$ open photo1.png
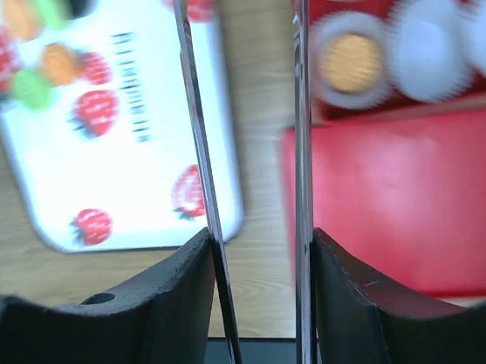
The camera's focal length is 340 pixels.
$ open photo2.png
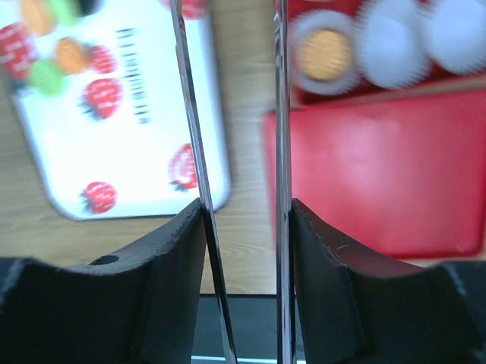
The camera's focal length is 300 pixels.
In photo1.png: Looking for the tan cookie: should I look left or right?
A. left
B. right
B

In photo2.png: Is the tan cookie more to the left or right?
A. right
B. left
A

